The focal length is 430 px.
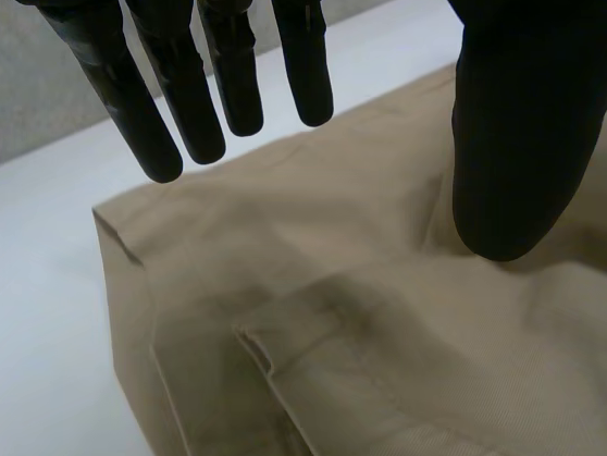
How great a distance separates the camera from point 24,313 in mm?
283

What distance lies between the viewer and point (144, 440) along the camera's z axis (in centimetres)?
19.0

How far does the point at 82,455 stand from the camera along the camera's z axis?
7.47 inches

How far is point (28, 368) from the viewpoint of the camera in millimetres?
241

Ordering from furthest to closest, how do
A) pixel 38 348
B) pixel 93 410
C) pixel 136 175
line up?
pixel 136 175
pixel 38 348
pixel 93 410

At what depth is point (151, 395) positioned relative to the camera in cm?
20.6

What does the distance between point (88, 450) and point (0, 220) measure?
31.9 cm

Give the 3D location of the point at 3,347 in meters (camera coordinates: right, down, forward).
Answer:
(-0.184, 0.074, 0.260)

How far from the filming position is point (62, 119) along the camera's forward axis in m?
0.581

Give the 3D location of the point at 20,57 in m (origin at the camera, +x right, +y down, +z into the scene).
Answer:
(-0.357, -0.215, 0.527)

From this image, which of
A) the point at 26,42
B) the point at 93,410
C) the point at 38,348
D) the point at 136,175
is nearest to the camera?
the point at 93,410

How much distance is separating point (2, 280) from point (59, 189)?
147 millimetres

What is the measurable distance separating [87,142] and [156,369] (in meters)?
0.436

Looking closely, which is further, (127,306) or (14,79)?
(14,79)

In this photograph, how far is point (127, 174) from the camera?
0.435 meters

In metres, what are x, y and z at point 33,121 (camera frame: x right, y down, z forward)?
(-0.361, -0.142, 0.561)

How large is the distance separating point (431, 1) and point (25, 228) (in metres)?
0.711

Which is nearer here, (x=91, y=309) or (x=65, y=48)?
(x=91, y=309)

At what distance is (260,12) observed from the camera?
26.94 inches

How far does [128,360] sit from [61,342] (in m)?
0.058

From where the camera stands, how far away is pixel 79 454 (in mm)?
190

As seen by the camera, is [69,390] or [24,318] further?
[24,318]

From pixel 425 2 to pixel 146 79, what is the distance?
494 mm
